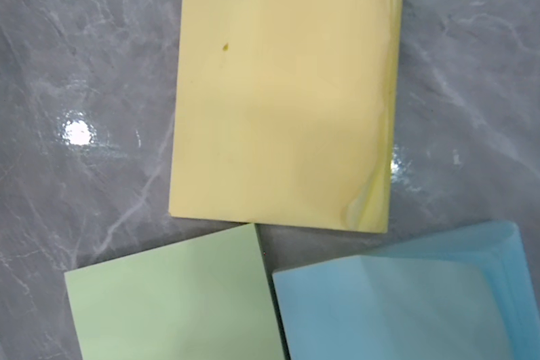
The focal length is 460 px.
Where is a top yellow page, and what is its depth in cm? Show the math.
Position in the image: (292, 1)
Opposite edges: (180, 35), (397, 49)
Size in the image = sqrt((397 - 180)**2 + (49 - 35)**2) = 217 px
True size ~ 7.6 cm
Depth = focal length * true size / size in the image = 460 * 7.6 / 217 = 16.1 cm
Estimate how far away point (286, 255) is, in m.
0.169
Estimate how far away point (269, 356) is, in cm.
15.8
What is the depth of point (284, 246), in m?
0.169
